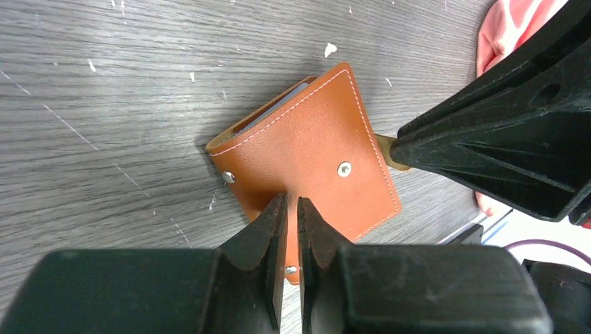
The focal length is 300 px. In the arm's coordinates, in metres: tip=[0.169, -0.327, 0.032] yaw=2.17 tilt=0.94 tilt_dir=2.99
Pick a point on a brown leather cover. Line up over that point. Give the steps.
Brown leather cover: at (281, 158)
Going straight down, the gripper lands at: (267, 196)
Offset right in the image ~ -0.004 m
Offset up in the image ~ 0.024 m
Image right, in the arm's axes = (cos(yaw), sin(yaw)) = (cos(2.17), sin(2.17)) = (-0.564, 0.826)
Image up, in the arm's axes = (-sin(yaw), cos(yaw)) = (-0.826, -0.564)
Move = offset right * image right + offset up * image up = -0.004 * (-0.564, 0.826) + 0.024 * (-0.826, -0.564) = (-0.018, -0.017) m
Target = tip + move = (0.169, -0.327) + (-0.018, -0.017) = (0.151, -0.344) m
Distance to move = sqrt((-0.018)**2 + (-0.017)**2) = 0.025 m
Lined up to begin with (within 0.02 m)? 0.025 >= 0.02, so no
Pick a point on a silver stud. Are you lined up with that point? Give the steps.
Silver stud: at (343, 170)
Going straight down, the gripper lands at: (267, 196)
Offset right in the image ~ 0.033 m
Offset up in the image ~ 0.013 m
Image right, in the arm's axes = (cos(yaw), sin(yaw)) = (cos(2.17), sin(2.17)) = (-0.564, 0.826)
Image up, in the arm's axes = (-sin(yaw), cos(yaw)) = (-0.826, -0.564)
Move = offset right * image right + offset up * image up = 0.033 * (-0.564, 0.826) + 0.013 * (-0.826, -0.564) = (-0.029, 0.020) m
Target = tip + move = (0.169, -0.327) + (-0.029, 0.020) = (0.140, -0.307) m
Distance to move = sqrt((-0.029)**2 + 0.020**2) = 0.035 m
Lined up (within 0.02 m)? 0.035 >= 0.02, so no
